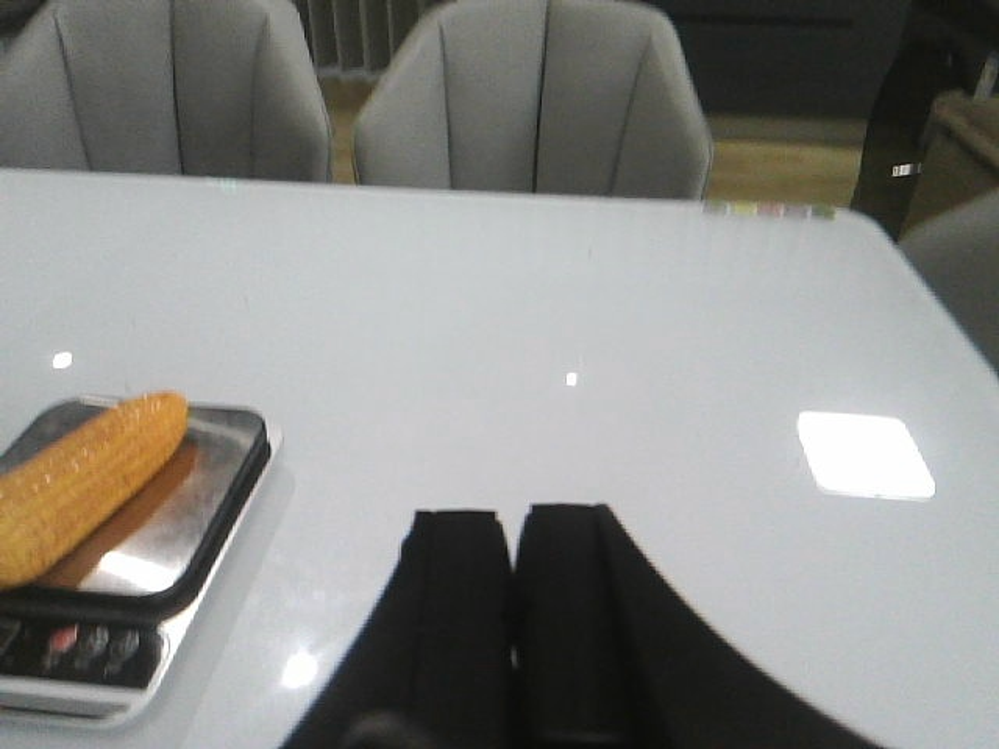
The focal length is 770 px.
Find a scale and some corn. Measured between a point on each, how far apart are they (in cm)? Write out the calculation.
Scale: pixel (91, 635), depth ≈ 35.6 cm
Corn: pixel (71, 487), depth ≈ 36.8 cm
Difference in the image plane ≈ 6.8 cm
Depth difference = 36.8 - 35.6 = 1.2 cm
Distance = √(difference in the image plane² + depth difference²) = √(6.8² + 1.2²) = 6.9 cm
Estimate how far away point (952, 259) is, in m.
0.71
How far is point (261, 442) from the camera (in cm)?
45.4
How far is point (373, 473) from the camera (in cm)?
48.5
